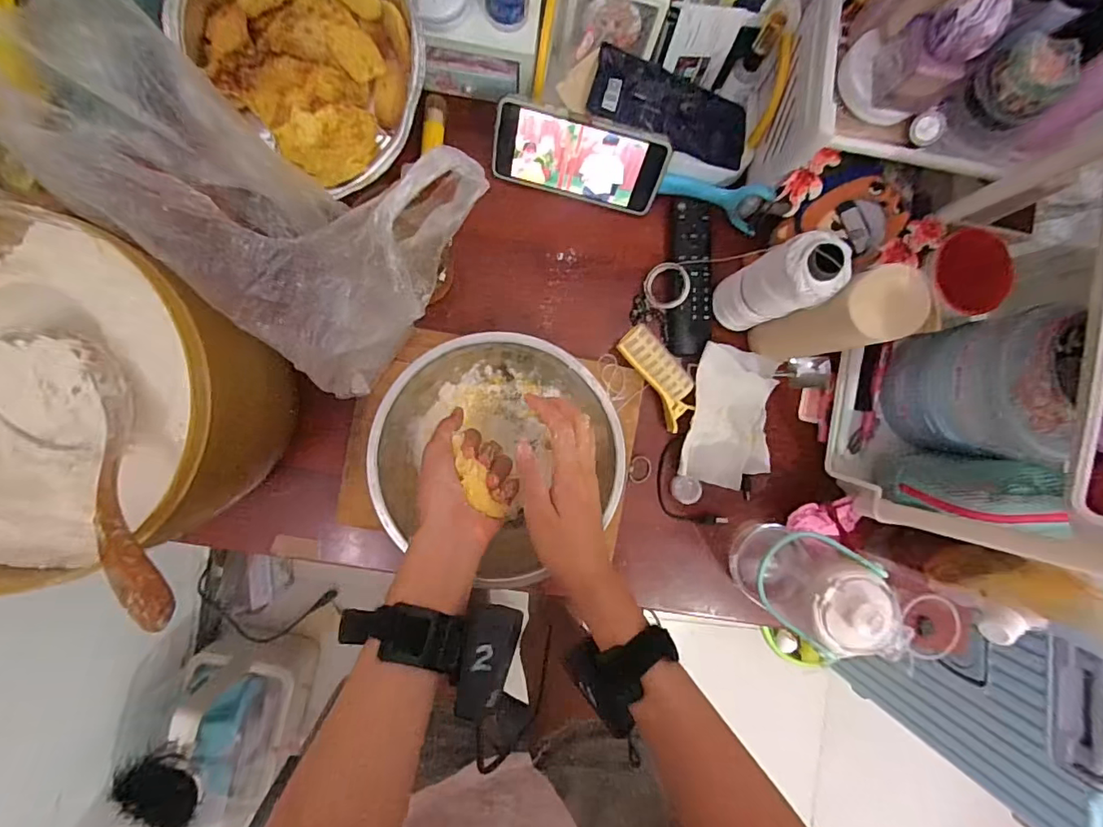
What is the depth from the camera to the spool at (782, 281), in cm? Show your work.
Opposite edges: (713, 313), (851, 248)
Actual span parallel to the image plane ≈ 13.9 cm
Span in pixels = √((851 − 713)² + (313 − 248)²) = 153 px
Focal length ≈ 510 px
Distance = focal length × actual span ÷ span in pixels = 510 × 13.9 ÷ 153 = 46.3 cm
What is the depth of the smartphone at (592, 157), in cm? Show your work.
Opposite edges: (493, 135), (661, 180)
Actual span parallel to the image plane ≈ 17.1 cm
Span in pixels = √((661 − 493)² + (180 − 135)²) = 174 px
Distance = focal length × actual span ÷ span in pixels = 510 × 17.1 ÷ 174 = 50.1 cm
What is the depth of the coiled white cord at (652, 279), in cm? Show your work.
Opposite edges: (665, 261), (665, 311)
Actual span parallel to the image plane ≈ 5.2 cm
Span in pixels = 311 − 261 = 50 px
Distance = focal length × actual span ÷ span in pixels = 510 × 5.2 ÷ 50 = 53.0 cm
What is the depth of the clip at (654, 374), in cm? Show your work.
Opposite edges: (631, 328), (684, 413)
Actual span parallel to the image plane ≈ 10.4 cm
Span in pixels = √((684 − 631)² + (413 − 328)²) = 100 px
Distance = focal length × actual span ÷ span in pixels = 510 × 10.4 ÷ 100 = 53.0 cm
